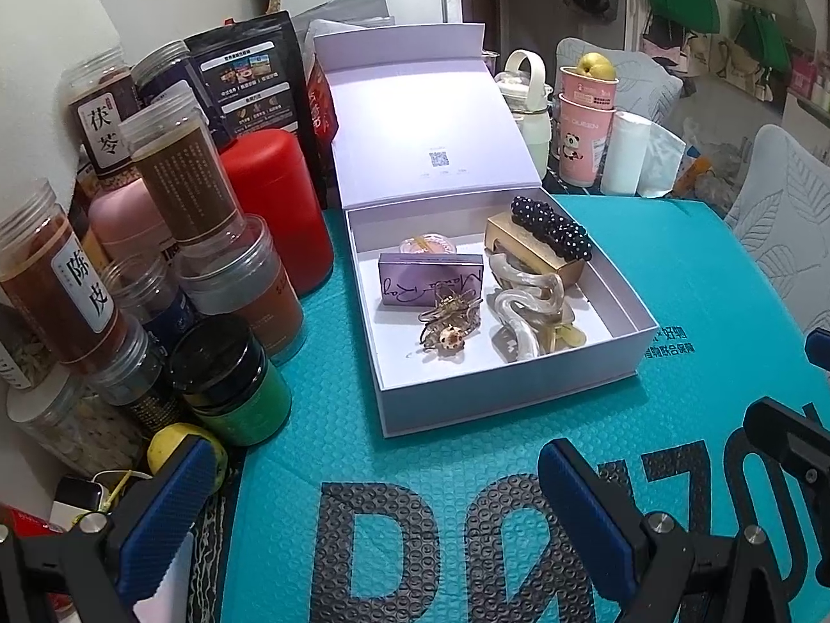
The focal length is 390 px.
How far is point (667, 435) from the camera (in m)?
0.24
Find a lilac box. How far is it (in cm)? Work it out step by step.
Location: (408, 277)
Edge pixels: (380, 279), (482, 281)
Size in pixels = √((482 - 380)² + (281 - 279)²) = 102 px
Physical size ≈ 8.8 cm
Distance from the camera = focal length × physical size / size in pixels = 390 × 8.8 / 102 = 33.6 cm
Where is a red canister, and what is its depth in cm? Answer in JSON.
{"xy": [266, 168], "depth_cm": 29.6}
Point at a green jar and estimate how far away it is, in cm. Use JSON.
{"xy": [220, 370], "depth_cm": 23.8}
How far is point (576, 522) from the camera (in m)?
0.08
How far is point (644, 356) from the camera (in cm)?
29.2
